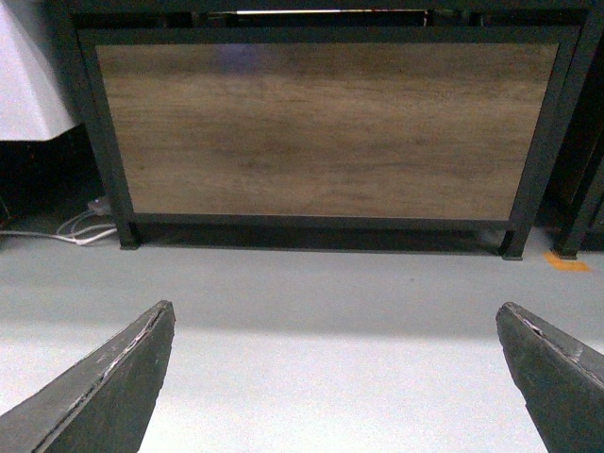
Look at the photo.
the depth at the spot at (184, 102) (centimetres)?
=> 80.8cm
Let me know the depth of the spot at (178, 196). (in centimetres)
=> 94.1cm
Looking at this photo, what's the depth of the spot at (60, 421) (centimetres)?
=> 6.1cm
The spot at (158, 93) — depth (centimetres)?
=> 80.1cm
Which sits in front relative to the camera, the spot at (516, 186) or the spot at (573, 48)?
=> The spot at (573, 48)
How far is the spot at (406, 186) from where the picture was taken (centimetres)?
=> 88.4cm
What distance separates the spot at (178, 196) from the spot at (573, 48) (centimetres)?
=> 91.6cm
